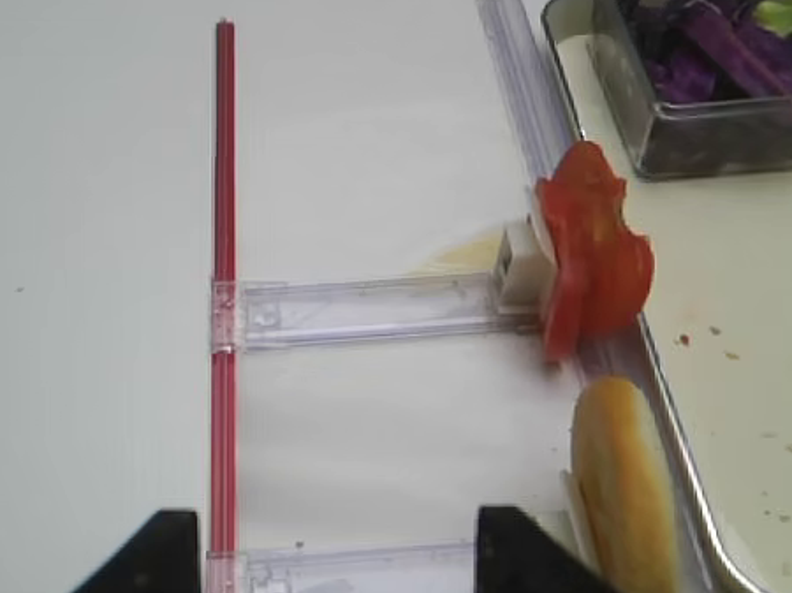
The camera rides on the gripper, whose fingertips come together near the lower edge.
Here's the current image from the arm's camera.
Does reaching the tomato slices at (594, 268) mean moving the hand left or right? -> right
How far is the tomato slices at (594, 268) in front of your fingers, counting only the direction they point, in centimetres? Just the number. -> 24.8
